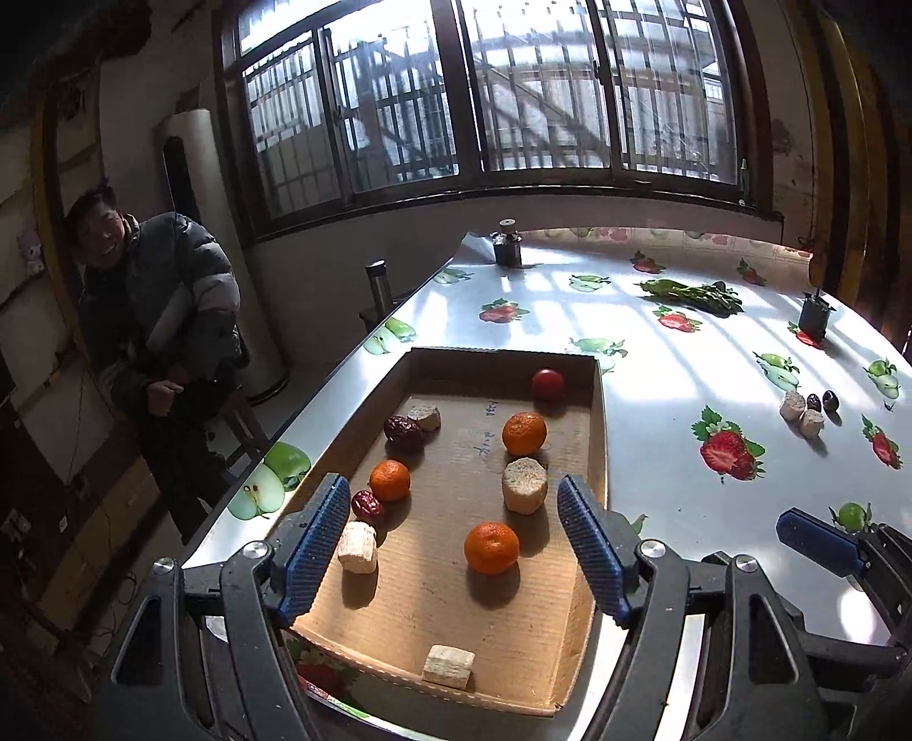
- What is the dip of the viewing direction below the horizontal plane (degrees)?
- about 33°
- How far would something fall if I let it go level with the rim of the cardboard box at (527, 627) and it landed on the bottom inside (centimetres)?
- about 2.9 cm
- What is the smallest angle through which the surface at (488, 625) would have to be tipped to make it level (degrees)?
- about 1°
